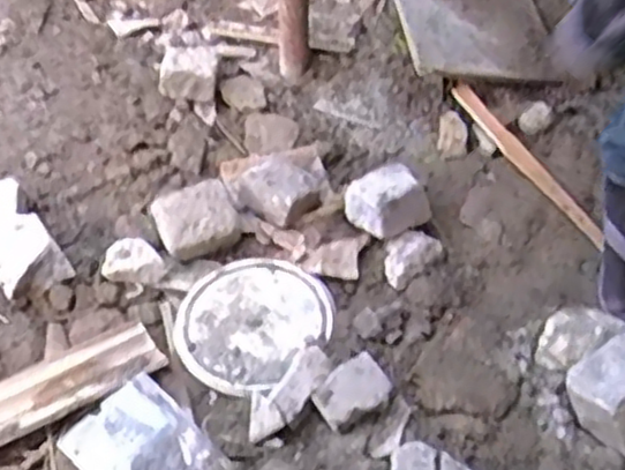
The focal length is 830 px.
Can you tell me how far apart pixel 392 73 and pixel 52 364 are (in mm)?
630

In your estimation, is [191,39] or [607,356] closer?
[607,356]

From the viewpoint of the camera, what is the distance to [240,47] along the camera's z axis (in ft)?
4.195

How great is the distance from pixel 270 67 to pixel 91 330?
0.522m

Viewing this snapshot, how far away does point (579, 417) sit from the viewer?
83.9 cm

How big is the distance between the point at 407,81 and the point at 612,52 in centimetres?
31.9

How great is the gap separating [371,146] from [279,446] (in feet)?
1.499

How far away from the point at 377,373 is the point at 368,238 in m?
0.211

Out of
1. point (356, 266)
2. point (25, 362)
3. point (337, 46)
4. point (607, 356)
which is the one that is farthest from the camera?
point (337, 46)

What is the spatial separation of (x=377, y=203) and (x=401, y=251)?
6.2 centimetres

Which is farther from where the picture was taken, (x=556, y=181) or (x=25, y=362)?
(x=556, y=181)

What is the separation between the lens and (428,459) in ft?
2.593

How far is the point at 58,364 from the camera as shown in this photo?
2.954ft

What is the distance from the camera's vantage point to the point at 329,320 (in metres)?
0.926

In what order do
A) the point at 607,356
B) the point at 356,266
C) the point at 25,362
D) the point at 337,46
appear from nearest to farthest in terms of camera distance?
1. the point at 607,356
2. the point at 25,362
3. the point at 356,266
4. the point at 337,46

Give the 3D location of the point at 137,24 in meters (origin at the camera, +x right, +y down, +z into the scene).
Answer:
(-0.280, -0.336, 1.352)

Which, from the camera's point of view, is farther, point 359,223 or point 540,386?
point 359,223

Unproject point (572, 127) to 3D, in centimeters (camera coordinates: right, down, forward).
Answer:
(35.3, -14.5, 111.9)

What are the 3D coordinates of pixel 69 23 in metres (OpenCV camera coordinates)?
(-0.389, -0.338, 1.355)

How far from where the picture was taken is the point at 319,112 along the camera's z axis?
1184 mm

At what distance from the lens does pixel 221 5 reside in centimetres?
141.2

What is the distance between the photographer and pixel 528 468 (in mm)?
809

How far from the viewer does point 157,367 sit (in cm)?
89.5
